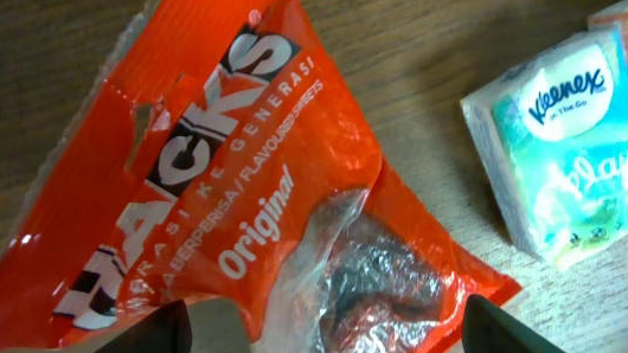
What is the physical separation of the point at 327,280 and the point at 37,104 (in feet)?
0.364

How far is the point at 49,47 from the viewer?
127 millimetres

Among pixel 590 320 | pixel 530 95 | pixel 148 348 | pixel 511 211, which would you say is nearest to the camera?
pixel 148 348

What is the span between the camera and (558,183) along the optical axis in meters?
0.130

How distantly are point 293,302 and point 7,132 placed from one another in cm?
11.0

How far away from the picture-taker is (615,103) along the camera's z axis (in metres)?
0.124

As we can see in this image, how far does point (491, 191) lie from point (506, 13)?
0.229 ft

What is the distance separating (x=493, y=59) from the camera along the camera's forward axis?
0.146 meters

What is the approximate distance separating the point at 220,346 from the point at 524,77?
151mm

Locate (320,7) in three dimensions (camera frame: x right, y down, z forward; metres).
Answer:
(0.002, -0.059, 0.134)

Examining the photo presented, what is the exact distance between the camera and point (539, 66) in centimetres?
12.0

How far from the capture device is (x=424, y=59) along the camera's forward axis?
143 mm

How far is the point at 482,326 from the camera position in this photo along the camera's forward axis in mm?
82

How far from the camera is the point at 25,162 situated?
13.3 centimetres

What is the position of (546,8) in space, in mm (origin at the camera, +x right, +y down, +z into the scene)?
(90, -65, 145)

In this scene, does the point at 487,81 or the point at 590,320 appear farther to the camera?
the point at 590,320

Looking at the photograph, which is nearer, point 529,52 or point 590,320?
point 529,52

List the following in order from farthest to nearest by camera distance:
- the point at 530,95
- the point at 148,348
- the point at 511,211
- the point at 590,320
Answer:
the point at 590,320, the point at 511,211, the point at 530,95, the point at 148,348

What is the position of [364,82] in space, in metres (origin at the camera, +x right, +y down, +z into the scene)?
(0.019, -0.035, 0.142)

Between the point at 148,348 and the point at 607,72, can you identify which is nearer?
the point at 148,348

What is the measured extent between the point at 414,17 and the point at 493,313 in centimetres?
10.5

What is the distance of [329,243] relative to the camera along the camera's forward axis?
0.109 meters

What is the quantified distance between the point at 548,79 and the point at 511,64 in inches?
1.24
